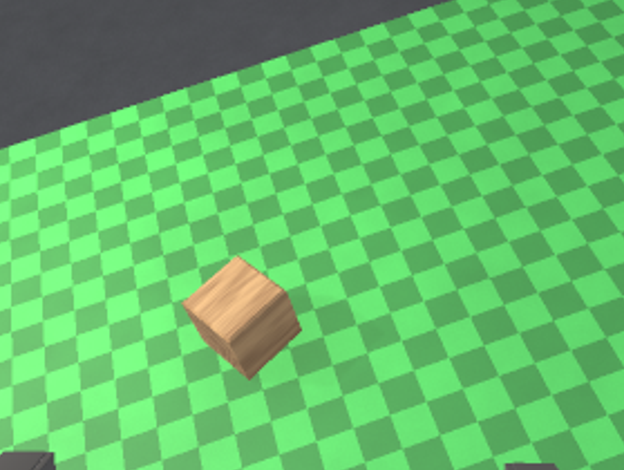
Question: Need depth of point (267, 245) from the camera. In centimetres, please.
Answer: It's 36.2 centimetres away.

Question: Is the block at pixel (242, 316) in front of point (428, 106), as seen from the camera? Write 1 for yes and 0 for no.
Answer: 1

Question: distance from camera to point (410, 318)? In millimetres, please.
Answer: Approximately 321 millimetres.

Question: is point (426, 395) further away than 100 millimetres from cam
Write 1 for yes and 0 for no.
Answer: 1

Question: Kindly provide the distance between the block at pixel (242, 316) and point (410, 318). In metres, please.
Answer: Looks like 0.067 metres.

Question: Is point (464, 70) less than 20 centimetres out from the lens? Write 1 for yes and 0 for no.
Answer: 0

